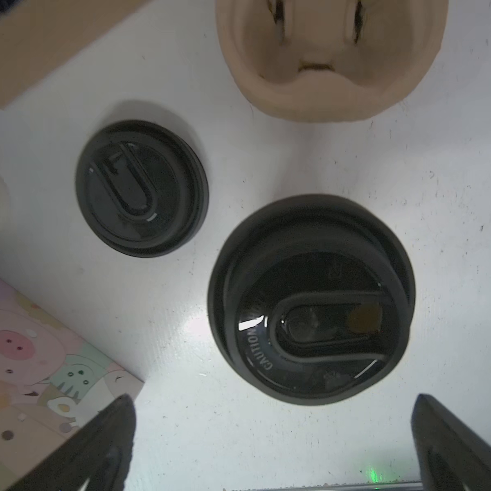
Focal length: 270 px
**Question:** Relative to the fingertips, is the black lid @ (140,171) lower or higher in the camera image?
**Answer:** higher

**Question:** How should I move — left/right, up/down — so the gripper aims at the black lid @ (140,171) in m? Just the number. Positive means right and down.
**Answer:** [-0.079, -0.052]

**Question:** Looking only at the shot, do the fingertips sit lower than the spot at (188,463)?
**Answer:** no

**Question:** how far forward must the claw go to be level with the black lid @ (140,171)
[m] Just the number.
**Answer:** 0.121

